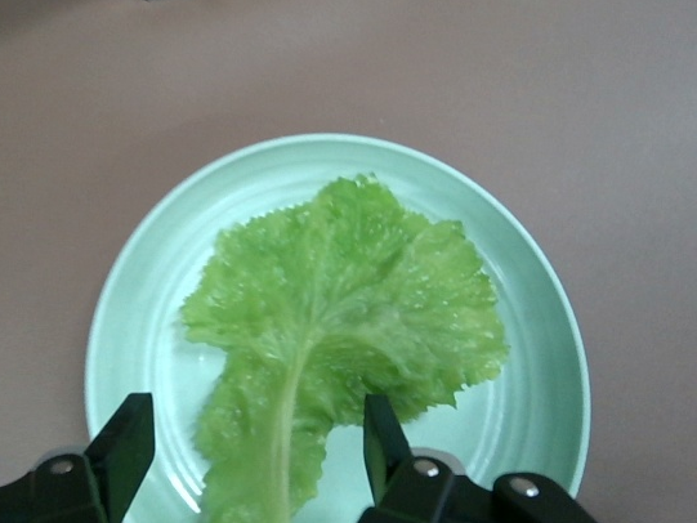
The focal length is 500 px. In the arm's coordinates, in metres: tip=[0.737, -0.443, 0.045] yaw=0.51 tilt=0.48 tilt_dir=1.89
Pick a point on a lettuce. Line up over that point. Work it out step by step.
Lettuce: at (334, 298)
Spot straight below the gripper: (255, 435)
Error right in the picture ≈ 0.032 m
Error up in the picture ≈ 0.053 m
Picture right, in the arm's axes = (cos(yaw), sin(yaw)) = (cos(0.51), sin(0.51)) = (0.873, 0.488)
Picture up, in the arm's axes = (-sin(yaw), cos(yaw)) = (-0.488, 0.873)
Move = error right × picture right + error up × picture up = 0.032 × (0.873, 0.488) + 0.053 × (-0.488, 0.873) = (0.002, 0.062) m
Goal = tip + move = (0.737, -0.443) + (0.002, 0.062) = (0.739, -0.381) m
Length of the move = √(0.002² + 0.062²) = 0.062 m
Lined up already (within 0.02 m)? 0.062 ≥ 0.02, so no
